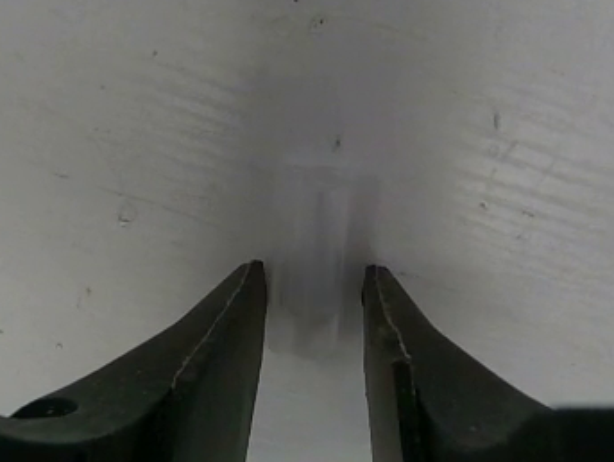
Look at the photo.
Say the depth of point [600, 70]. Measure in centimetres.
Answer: The depth is 12.5 centimetres.
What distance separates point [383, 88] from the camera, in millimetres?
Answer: 130 millimetres.
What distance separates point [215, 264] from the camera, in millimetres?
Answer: Maybe 151 millimetres.
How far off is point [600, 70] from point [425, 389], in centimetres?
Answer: 7.6 centimetres
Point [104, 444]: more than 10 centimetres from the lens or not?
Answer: No
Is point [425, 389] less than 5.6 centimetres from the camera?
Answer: No
